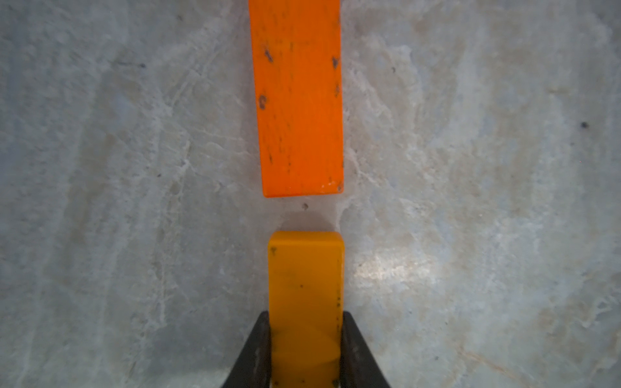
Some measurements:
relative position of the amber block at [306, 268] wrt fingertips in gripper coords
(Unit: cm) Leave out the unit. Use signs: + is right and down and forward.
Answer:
0.0, -3.0, -0.2
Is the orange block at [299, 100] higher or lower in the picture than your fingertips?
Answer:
higher
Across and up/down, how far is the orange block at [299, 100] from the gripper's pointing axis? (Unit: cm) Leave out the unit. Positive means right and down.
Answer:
-0.2, -8.2
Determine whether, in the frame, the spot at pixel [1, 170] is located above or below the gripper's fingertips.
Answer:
above
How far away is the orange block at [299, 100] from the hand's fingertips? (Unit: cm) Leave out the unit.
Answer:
8.4
